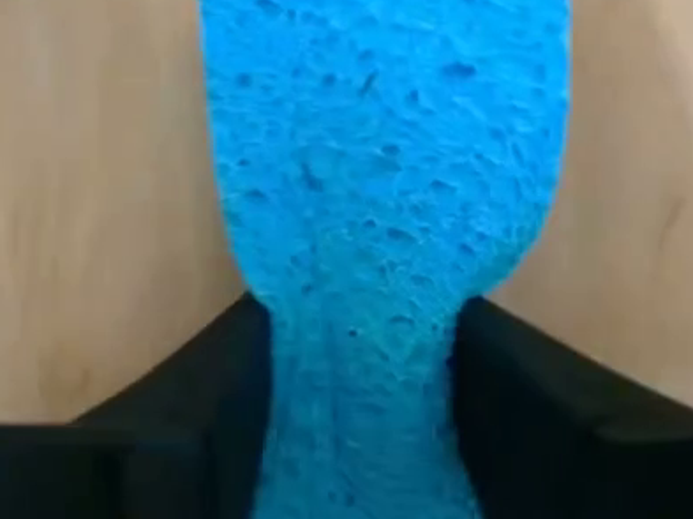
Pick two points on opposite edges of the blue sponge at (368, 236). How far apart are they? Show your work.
Physical size: about 4.8 cm
Opposite edges: (230, 241), (542, 230)
Size in pixels = sqrt((542 - 230)^2 + (241 - 230)^2) = 312 px
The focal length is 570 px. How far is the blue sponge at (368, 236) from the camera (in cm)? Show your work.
Depth = focal length * physical size / size in pixels = 570 * 4.8 / 312 = 8.8 cm
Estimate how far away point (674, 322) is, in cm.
10.7
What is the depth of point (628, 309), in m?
0.107
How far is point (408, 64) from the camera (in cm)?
8.3
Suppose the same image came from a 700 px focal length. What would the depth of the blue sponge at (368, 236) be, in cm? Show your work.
Depth = focal length * physical size / size in pixels = 700 * 4.8 / 312 = 10.8 cm
